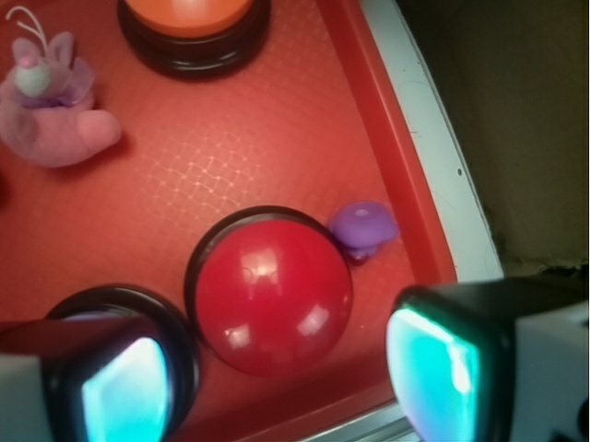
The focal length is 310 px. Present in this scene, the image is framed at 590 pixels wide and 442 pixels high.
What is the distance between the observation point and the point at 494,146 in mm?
185

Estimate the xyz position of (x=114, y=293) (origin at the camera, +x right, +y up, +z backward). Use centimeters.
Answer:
(-8.1, -3.3, -14.6)

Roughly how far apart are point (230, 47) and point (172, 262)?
11.9 cm

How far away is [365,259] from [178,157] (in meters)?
0.12

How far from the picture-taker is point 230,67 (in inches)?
6.53

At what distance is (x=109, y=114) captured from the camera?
148 millimetres

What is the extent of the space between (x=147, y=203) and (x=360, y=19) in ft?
0.53

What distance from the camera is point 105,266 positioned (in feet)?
0.51

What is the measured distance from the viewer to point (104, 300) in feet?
0.46

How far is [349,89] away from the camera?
18.3 cm

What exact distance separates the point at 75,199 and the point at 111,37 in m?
0.10

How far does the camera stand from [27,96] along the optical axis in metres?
0.13

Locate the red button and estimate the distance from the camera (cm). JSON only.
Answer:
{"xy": [274, 296], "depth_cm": 12.8}

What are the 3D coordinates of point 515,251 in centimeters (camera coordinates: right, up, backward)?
(15.8, -1.8, -19.4)

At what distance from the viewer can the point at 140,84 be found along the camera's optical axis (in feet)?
0.55

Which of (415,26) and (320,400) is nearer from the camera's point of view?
(320,400)

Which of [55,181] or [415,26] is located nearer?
[55,181]
